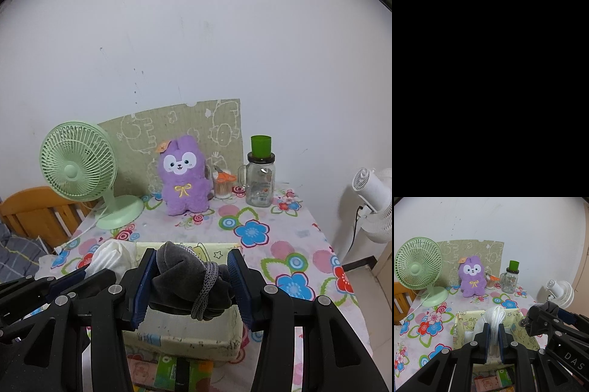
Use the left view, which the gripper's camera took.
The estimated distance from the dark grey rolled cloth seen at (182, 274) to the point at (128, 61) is 59 cm.
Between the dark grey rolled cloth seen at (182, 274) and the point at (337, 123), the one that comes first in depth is the dark grey rolled cloth seen at (182, 274).
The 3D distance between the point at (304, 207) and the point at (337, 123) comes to 34 cm.
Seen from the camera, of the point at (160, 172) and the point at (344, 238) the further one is the point at (344, 238).
